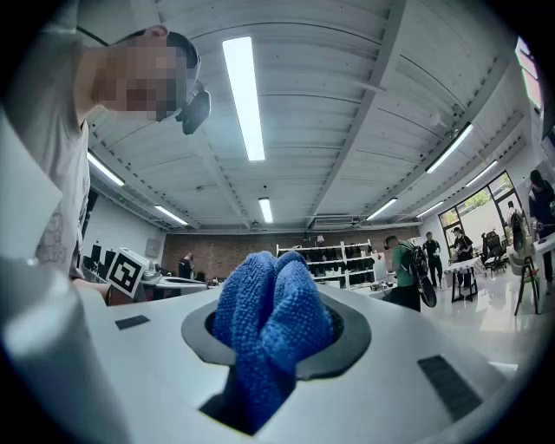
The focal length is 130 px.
1. Determine whether the spot at <232, 154> is positioned farther from the camera than the spot at <354, 178>.
No
2. farther from camera: the spot at <214, 228> than the spot at <381, 296>?
Yes
3. In the actual world, the spot at <301, 160> is how far from the spot at <214, 199>? Roughly is fine.
8 feet
4. Quick one: depth of the spot at <298, 239>? Roughly is fine.
15 feet
5. How far does the spot at <301, 160> lie from the point of view of this shot? Roughly is fine.
7 feet
6. For this image, determine the depth of the spot at <214, 199>. Roughly is fine.
10 feet
7. how far is the spot at <381, 296> from the spot at <298, 239> in real life
Roughly is fine.
10 feet
